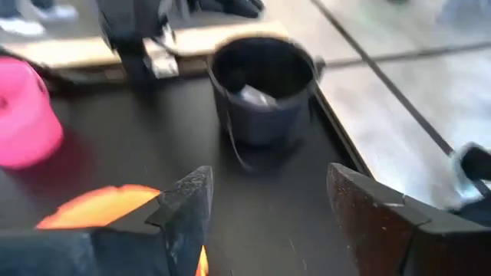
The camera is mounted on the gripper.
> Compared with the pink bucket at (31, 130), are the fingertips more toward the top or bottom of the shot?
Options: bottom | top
bottom
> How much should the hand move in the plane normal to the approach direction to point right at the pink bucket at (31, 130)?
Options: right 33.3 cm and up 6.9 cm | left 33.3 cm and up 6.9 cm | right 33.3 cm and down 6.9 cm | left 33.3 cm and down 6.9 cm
left 33.3 cm and down 6.9 cm
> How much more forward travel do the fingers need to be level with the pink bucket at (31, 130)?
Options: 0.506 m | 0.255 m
0.255 m
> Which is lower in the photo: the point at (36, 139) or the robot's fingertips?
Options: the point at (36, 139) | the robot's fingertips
the robot's fingertips
